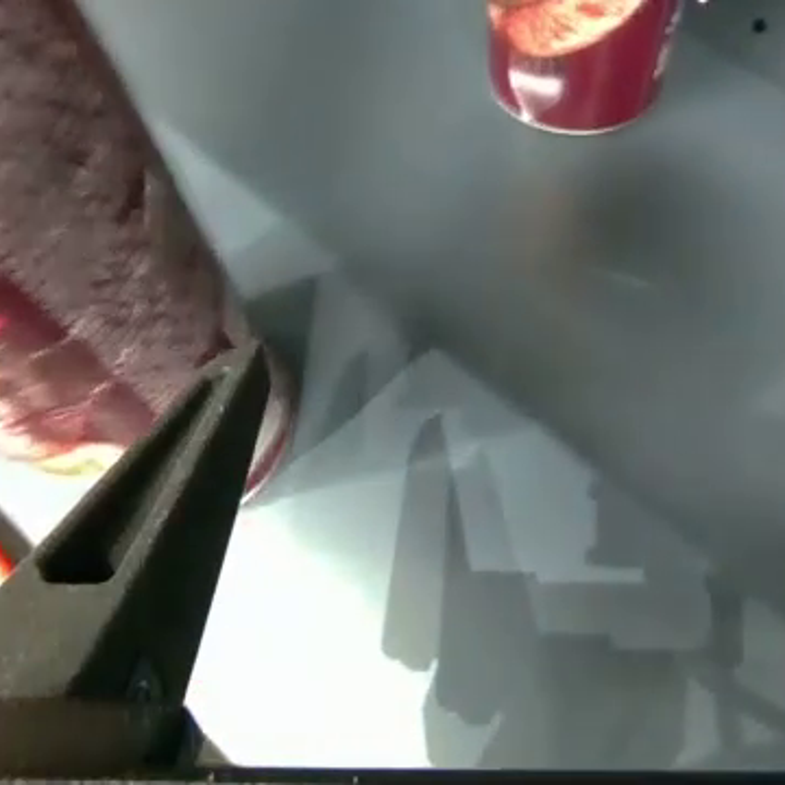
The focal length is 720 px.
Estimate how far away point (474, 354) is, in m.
0.227
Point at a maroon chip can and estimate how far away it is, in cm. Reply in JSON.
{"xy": [578, 51], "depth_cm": 22.3}
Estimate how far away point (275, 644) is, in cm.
18.9
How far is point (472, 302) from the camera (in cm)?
23.5
